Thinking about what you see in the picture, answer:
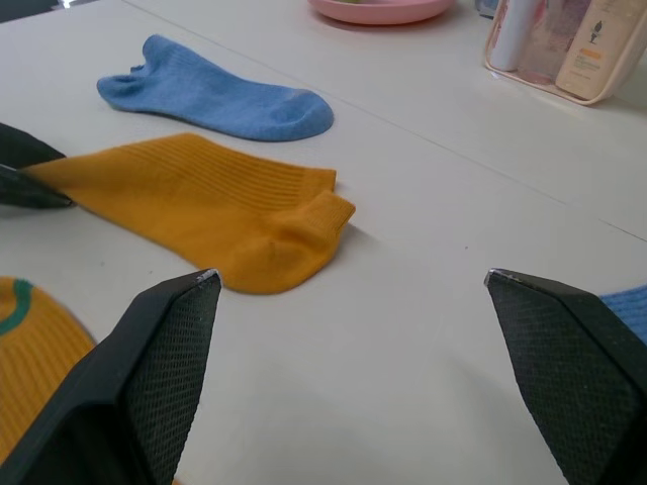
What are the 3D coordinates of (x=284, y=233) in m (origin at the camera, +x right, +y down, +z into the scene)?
(-0.020, -0.004, 0.208)

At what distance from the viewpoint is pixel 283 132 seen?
11.12 inches

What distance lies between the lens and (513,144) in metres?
0.282

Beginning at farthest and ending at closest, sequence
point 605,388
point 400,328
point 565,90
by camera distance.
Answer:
point 565,90 → point 400,328 → point 605,388

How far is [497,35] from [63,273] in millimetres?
386

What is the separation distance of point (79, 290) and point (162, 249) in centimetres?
4.4

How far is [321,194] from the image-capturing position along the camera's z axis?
224 millimetres

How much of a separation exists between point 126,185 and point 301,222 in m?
0.114

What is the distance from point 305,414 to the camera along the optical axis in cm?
14.8

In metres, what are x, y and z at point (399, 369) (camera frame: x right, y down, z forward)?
(0.031, 0.052, 0.160)

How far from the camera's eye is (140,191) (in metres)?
0.237

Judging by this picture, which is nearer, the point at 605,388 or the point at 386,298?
the point at 605,388

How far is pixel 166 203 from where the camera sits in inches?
9.22

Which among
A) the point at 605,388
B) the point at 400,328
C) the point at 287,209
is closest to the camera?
the point at 605,388

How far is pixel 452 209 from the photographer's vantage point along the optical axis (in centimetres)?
23.1

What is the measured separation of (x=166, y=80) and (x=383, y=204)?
0.760 feet

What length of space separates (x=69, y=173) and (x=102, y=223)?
0.129 feet

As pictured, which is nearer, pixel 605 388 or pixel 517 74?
pixel 605 388

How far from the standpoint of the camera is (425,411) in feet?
0.471

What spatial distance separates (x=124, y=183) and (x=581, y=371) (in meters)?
0.244

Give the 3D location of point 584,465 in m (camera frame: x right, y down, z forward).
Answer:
(0.044, 0.038, 0.066)

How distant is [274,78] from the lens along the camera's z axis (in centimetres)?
35.6

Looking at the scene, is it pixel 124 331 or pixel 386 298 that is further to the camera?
pixel 386 298
